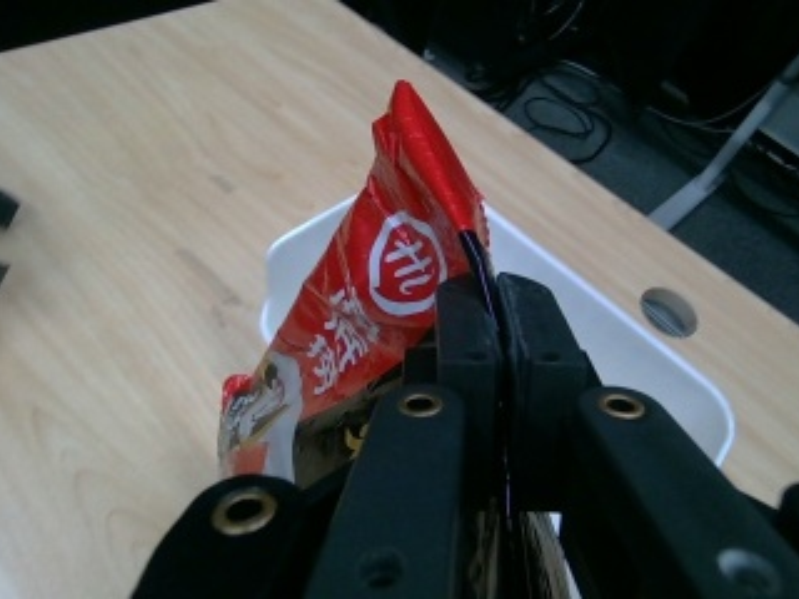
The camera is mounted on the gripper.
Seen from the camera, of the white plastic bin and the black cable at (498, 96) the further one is the black cable.
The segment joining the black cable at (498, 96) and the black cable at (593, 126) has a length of 321 millimetres.
